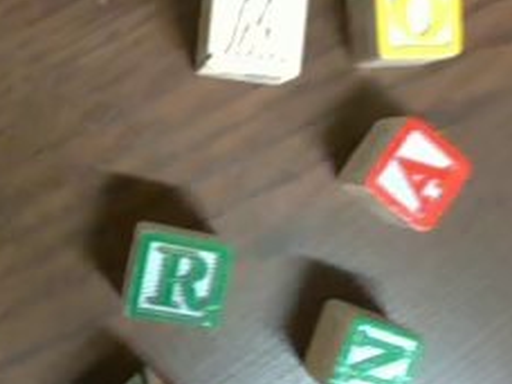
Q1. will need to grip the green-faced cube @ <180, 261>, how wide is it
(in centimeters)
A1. 3.1

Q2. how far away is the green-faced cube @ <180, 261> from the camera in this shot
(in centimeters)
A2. 23.3

